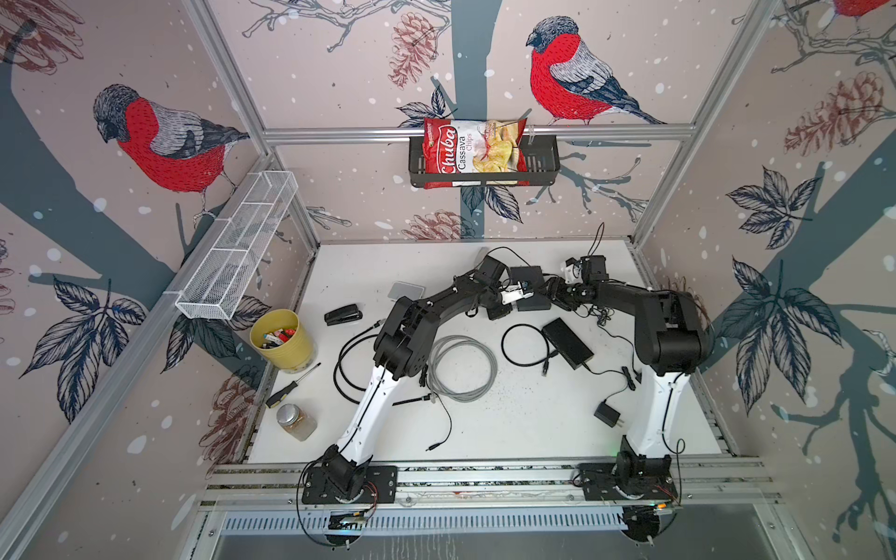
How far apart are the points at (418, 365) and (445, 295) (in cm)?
15.9
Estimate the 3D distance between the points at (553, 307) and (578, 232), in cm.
36.8
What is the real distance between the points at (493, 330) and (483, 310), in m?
0.09
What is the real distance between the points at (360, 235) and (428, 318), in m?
0.74
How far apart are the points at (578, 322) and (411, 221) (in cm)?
65.3
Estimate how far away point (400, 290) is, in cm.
107.4
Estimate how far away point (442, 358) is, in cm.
94.1
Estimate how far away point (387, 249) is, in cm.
124.7
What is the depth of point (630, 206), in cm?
117.5
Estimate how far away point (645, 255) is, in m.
1.25
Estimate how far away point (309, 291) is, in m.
1.10
